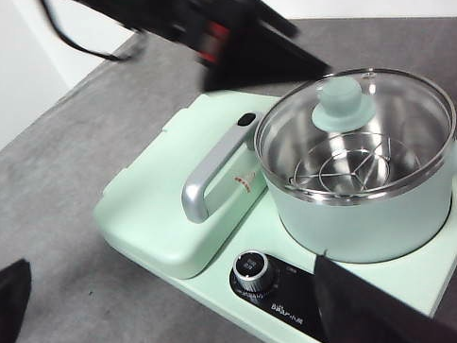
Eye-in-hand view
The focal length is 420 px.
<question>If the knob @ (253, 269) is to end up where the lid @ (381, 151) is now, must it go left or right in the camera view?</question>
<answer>Right.</answer>
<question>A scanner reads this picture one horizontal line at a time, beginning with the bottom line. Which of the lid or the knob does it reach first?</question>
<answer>The knob.</answer>
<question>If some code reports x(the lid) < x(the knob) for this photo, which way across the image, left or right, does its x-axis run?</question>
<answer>Left.</answer>
